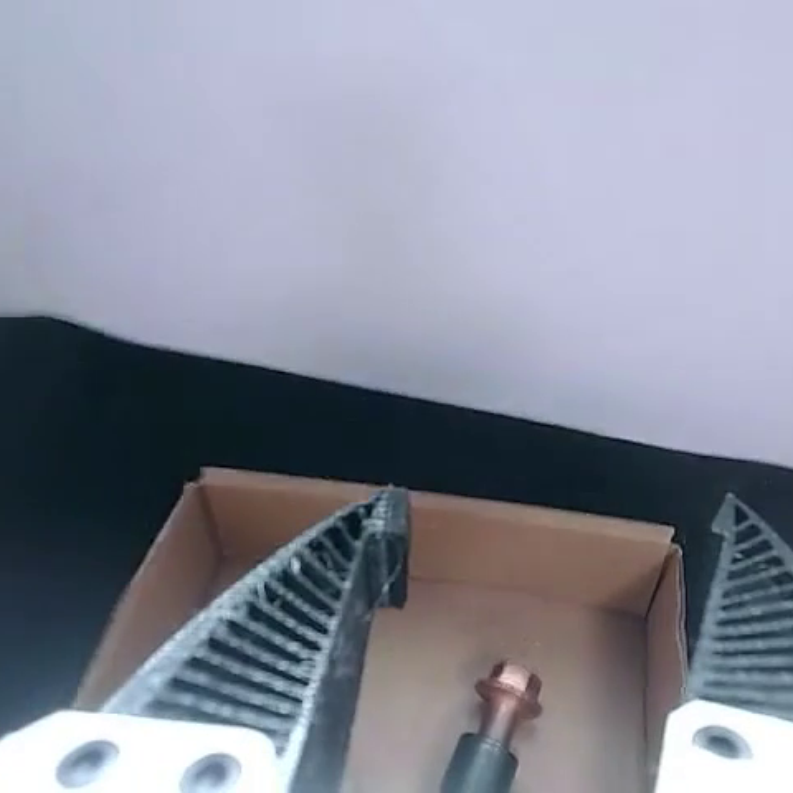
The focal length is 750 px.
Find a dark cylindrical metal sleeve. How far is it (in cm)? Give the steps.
Pixel: (483, 767)
Endpoints: (450, 763), (517, 763)
Size in pixels = 517 - 450 = 67 px
Real size ≈ 1.8 cm
Distance from the camera = focal length * real size / size in pixels = 750 * 1.8 / 67 = 20.1 cm
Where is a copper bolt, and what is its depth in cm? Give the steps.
Pixel: (508, 693)
Endpoints: (480, 727), (533, 672)
Size in pixels = sqrt((533 - 480)^2 + (727 - 672)^2) = 76 px
Real size ≈ 2.2 cm
Distance from the camera = focal length * real size / size in pixels = 750 * 2.2 / 76 = 21.7 cm
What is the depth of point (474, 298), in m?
0.28
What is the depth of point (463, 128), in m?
0.23
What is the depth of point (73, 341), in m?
0.34
